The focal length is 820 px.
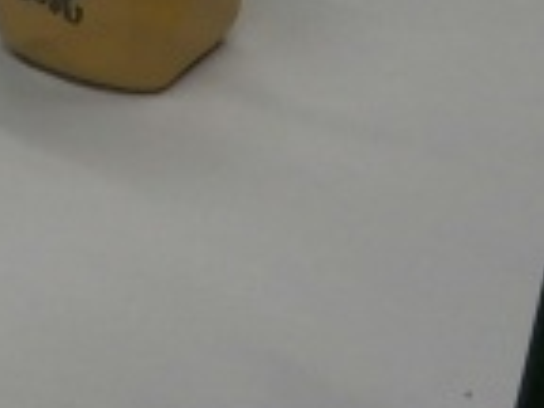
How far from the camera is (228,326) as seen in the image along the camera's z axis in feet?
0.626

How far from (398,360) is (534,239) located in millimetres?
56

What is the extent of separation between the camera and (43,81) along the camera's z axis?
0.874 ft

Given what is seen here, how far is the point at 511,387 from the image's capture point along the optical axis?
0.610 ft

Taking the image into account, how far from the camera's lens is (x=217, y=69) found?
0.277 m

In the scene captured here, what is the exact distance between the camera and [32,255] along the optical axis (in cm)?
20.3

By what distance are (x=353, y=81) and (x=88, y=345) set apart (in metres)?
0.134

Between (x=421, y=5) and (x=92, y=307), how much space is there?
0.602 feet

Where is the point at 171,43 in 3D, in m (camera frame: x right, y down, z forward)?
(-0.031, -0.049, 0.255)

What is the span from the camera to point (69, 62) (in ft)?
0.843

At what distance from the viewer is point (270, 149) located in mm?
245

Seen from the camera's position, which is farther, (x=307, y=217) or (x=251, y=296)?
(x=307, y=217)

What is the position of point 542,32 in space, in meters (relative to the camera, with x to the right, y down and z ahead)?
(0.085, -0.056, 0.307)

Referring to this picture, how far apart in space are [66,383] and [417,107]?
0.144 meters

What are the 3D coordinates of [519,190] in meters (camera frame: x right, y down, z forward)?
(0.062, -0.003, 0.238)

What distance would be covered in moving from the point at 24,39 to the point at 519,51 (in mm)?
160

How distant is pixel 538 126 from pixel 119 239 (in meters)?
0.128

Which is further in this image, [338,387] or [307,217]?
[307,217]

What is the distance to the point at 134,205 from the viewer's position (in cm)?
22.1

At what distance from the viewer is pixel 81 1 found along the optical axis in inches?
9.49
